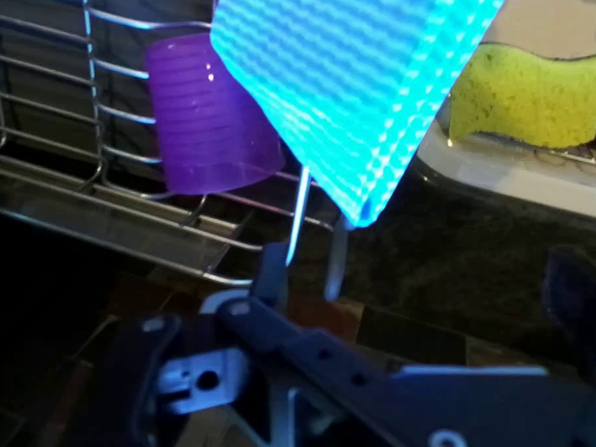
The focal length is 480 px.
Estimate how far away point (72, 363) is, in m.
0.363
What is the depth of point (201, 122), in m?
0.269
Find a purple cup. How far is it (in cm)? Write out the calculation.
Pixel: (218, 138)
Edge pixels: (199, 33), (228, 190)
Apparent span = sqrt((228 - 199)^2 + (190 - 33)^2) = 160 px
Physical span: about 8.8 cm
Distance from the camera = focal length * physical span / apparent span = 480 * 8.8 / 160 = 26.4 cm
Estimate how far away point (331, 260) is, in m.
0.282
